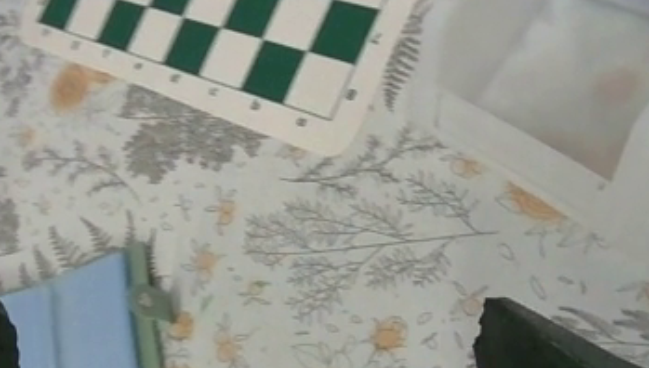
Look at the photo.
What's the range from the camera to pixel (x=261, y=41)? I'd say 20.9 inches.
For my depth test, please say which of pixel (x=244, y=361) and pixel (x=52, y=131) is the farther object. Pixel (x=52, y=131) is more distant.
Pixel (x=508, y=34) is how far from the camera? The depth is 17.2 inches.
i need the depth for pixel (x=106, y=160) About 22.3 inches from the camera.
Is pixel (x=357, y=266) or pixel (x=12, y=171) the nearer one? It looks like pixel (x=357, y=266) is nearer.
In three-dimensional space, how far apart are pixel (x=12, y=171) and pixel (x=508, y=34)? They're about 15.2 inches apart.
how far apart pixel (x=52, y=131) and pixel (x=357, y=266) I'd say 11.1 inches.
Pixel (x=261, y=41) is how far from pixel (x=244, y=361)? 8.1 inches
